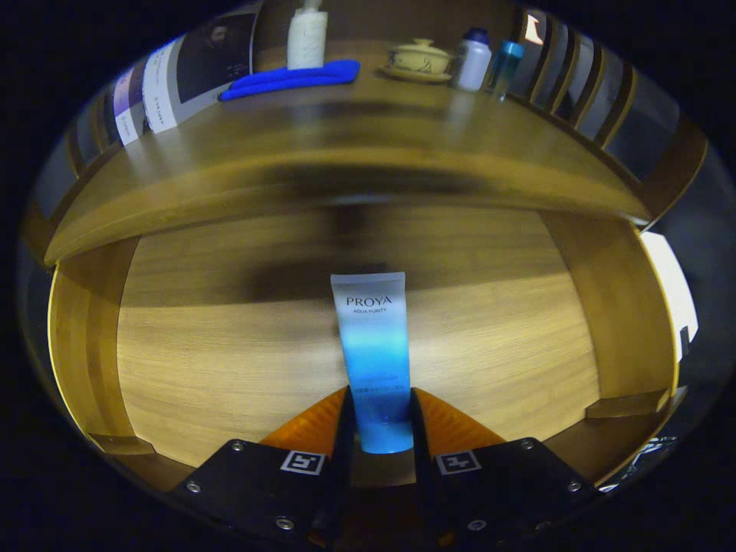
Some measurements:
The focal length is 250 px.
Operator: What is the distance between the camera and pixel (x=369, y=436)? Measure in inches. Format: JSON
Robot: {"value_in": 4.4}
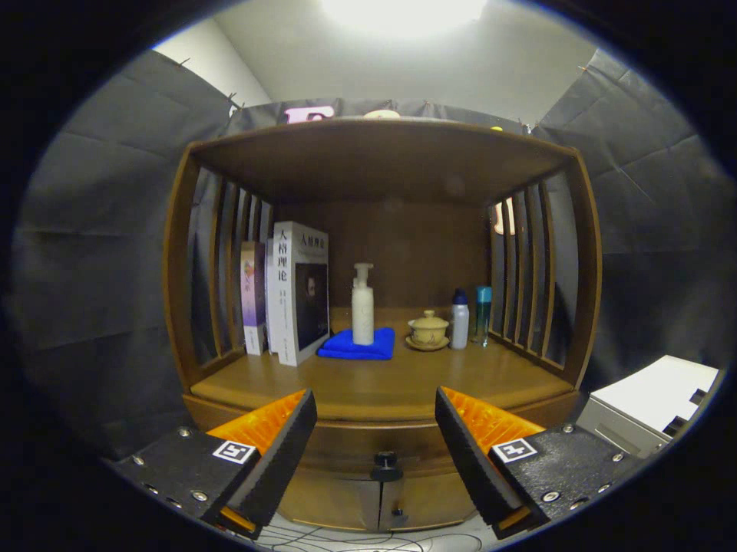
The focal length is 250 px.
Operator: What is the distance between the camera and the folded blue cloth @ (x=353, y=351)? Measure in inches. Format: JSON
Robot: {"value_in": 16.4}
